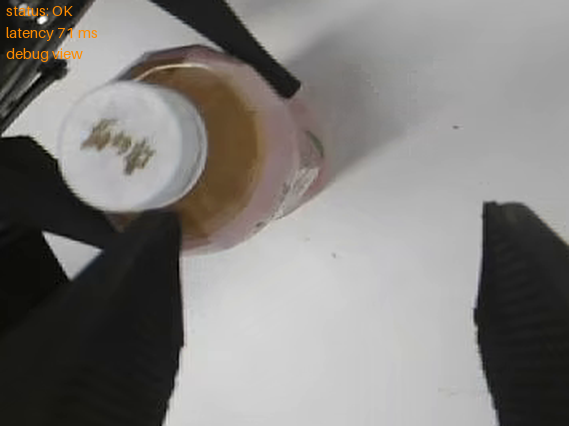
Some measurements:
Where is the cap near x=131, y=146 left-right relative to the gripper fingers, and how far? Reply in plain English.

Just about 1.7 inches left.

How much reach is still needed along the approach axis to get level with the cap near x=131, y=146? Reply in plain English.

2.3 inches or so.

